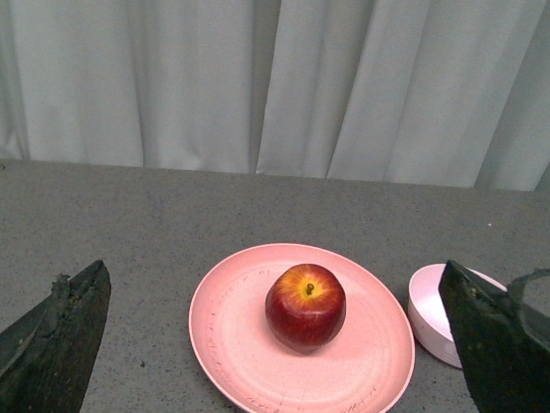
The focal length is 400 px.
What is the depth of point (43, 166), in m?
0.70
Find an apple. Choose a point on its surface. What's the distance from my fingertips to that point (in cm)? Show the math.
Where the fingertips would meet: at (274, 273), depth ≈ 10.2 cm
Apple: at (306, 307), depth ≈ 36.7 cm
Forward = object depth - fingertip depth = 36.7 - 10.2 = 26.5 cm
Right of the fingertips ≈ 5.7 cm
Down from the fingertips ≈ 7.9 cm
Straight-line distance = sqrt(forward^2 + right^2 + down^2) = sqrt(26.5^2 + 5.7^2 + 7.9^2) = 28.2 cm
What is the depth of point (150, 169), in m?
0.71
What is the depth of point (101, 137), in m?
0.68
